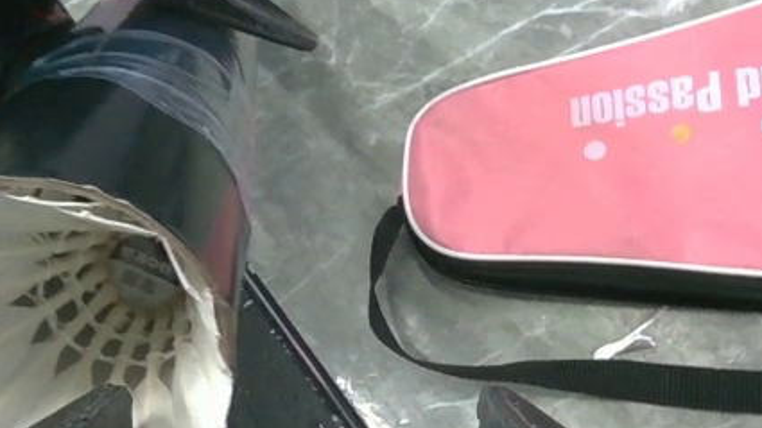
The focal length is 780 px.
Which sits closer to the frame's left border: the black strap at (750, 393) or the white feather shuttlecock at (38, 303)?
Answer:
The white feather shuttlecock.
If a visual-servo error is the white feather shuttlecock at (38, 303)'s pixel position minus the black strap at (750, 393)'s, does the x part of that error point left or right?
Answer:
Left.
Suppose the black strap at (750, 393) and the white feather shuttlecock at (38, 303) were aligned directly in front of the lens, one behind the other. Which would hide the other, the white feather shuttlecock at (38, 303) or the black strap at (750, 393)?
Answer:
The white feather shuttlecock.
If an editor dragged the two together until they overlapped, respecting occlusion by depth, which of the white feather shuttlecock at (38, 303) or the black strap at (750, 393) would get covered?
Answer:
The black strap.
